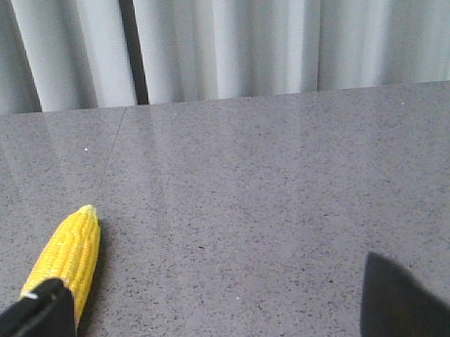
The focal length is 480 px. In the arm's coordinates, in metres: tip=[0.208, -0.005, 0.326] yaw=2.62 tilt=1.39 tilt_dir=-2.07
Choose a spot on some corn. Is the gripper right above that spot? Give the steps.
Corn: pixel (68, 259)
Spot straight below the gripper: below the picture
Error right in the picture ≈ -0.143 m
Error up in the picture ≈ 0.226 m
Picture right, in the arm's axes = (cos(yaw), sin(yaw)) = (cos(2.62), sin(2.62)) = (-0.867, 0.498)
Picture up, in the arm's axes = (-sin(yaw), cos(yaw)) = (-0.498, -0.867)
Move = error right · picture right + error up · picture up = -0.143 · (-0.867, 0.498) + 0.226 · (-0.498, -0.867) = (0.011, -0.267) m
Goal = tip + move = (0.208, -0.005) + (0.011, -0.267) = (0.219, -0.272) m
Length of the move = √(0.011² + (-0.267)²) = 0.267 m
Lined up (within 0.02 m)? 0.267 ≥ 0.02, so no
